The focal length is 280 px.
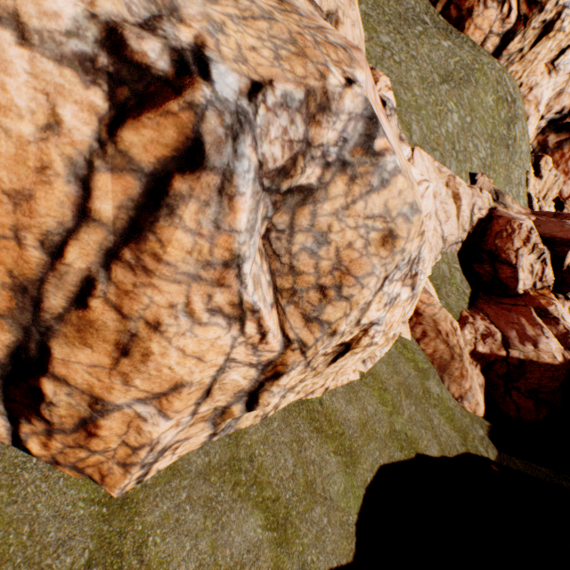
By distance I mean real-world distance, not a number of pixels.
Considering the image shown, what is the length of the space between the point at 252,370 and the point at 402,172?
5.15 metres

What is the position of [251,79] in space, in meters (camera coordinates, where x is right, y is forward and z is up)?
(-0.49, 4.21, 3.03)

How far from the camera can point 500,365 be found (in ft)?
53.1

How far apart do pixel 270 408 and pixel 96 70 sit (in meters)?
8.33

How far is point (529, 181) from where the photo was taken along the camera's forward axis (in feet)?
123

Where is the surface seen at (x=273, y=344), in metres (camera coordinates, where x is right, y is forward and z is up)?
(-0.22, 5.68, -1.18)

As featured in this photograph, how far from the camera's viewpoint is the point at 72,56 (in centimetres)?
354

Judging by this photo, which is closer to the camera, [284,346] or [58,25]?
[58,25]

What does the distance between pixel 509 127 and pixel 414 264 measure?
38112 mm

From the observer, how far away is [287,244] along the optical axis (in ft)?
19.0

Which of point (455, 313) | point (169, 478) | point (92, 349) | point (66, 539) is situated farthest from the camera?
point (455, 313)

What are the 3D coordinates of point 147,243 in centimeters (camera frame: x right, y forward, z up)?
(-205, 425, 62)

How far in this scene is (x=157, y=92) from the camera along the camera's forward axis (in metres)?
3.63

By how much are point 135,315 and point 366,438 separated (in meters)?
9.34

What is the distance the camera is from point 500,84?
3250 cm

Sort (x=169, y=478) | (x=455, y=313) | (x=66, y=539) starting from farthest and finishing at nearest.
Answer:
(x=455, y=313) > (x=169, y=478) > (x=66, y=539)

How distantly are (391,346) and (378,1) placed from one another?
30302 millimetres

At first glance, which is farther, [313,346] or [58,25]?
[313,346]

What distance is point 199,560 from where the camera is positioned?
21.7 ft

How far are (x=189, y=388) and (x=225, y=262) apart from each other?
2.73 meters

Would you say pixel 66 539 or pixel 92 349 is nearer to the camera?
pixel 92 349

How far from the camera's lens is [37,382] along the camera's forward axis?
5.28 m

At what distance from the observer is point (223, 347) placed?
5.33 metres
